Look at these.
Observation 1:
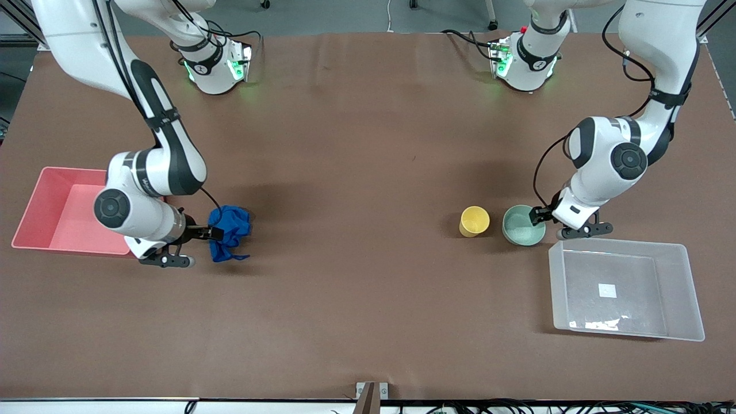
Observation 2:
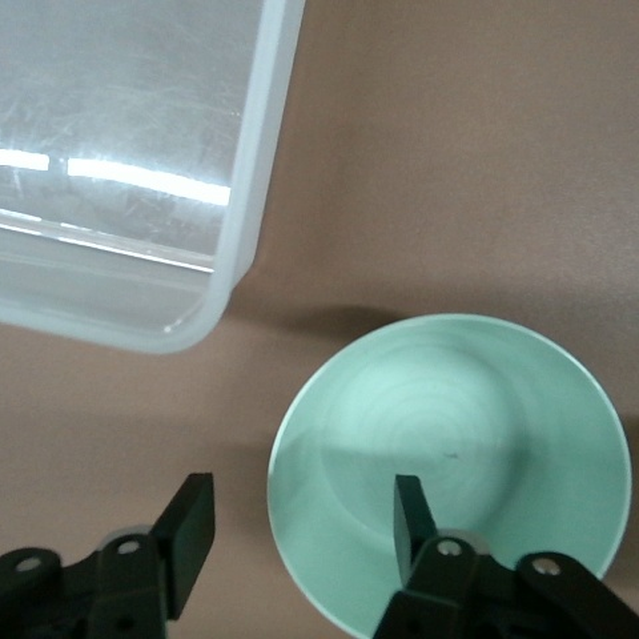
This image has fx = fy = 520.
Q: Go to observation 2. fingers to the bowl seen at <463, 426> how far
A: 8.2 centimeters.
